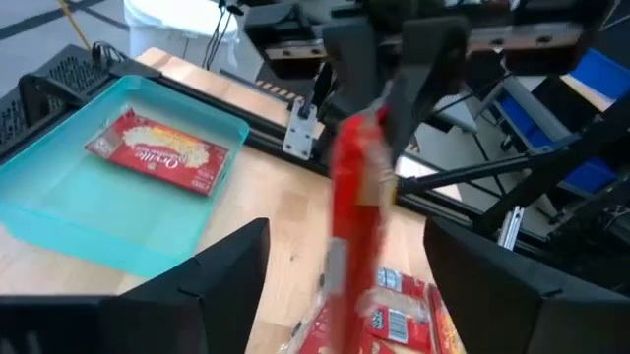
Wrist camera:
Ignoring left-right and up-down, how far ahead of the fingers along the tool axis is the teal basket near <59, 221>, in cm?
20.3 cm.
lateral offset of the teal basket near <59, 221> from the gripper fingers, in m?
0.286 m left.
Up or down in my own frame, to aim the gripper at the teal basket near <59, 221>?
Down.
